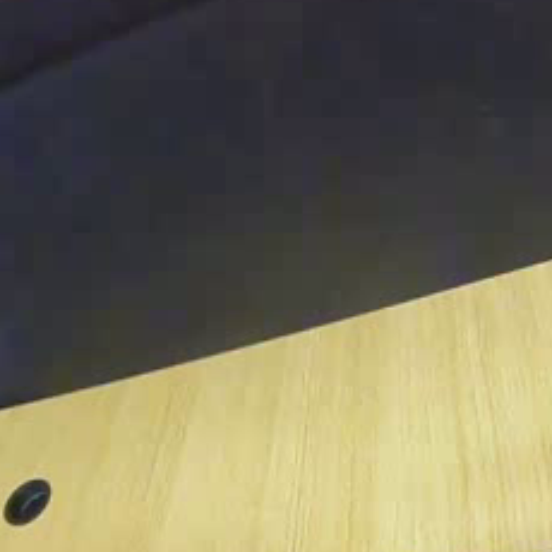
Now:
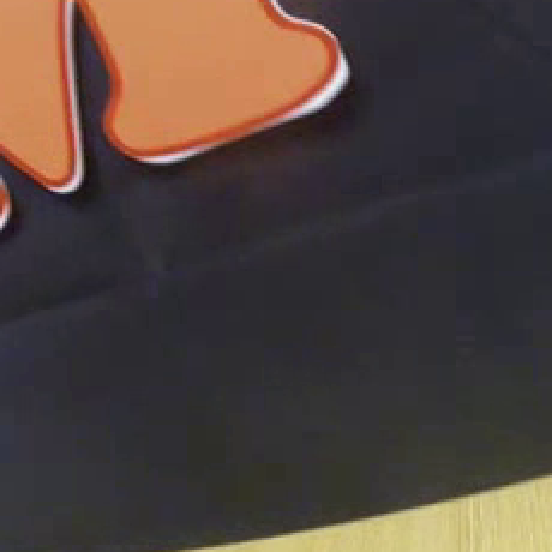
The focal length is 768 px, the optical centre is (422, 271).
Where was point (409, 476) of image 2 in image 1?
out of view
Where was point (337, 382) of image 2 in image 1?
[526, 101]
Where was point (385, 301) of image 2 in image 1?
out of view
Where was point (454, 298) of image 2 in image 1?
out of view
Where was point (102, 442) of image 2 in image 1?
[218, 196]
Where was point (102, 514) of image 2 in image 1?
[200, 294]
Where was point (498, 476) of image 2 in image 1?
out of view
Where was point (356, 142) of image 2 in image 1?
out of view
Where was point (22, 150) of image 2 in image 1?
out of view
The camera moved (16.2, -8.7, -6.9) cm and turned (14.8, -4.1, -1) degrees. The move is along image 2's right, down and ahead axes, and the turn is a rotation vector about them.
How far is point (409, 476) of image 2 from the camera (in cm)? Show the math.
Match in image 1: out of view, so can't triangulate
Depth ≈ 59.7 cm
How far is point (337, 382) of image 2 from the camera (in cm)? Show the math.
Match in image 1: (526, 101)
Lens distortion: too large to triangulate
Depth ≈ 54.4 cm
